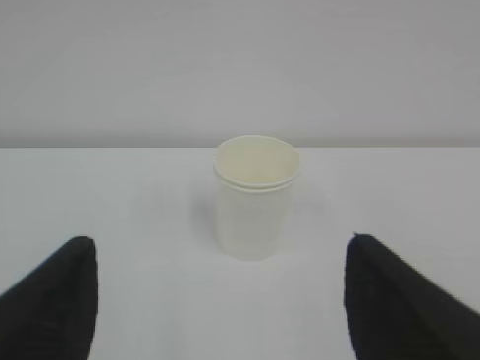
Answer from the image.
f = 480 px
1. Estimate the cup near <255, 166>'s real width, not how big it looks in the image. A rough figure will do.
About 57mm.
2. What's the end-to-end length of the cup near <255, 166>? A rough figure will do.
About 105mm.
3. Find the depth of the cup near <255, 166>. A rough figure will do.
About 410mm.
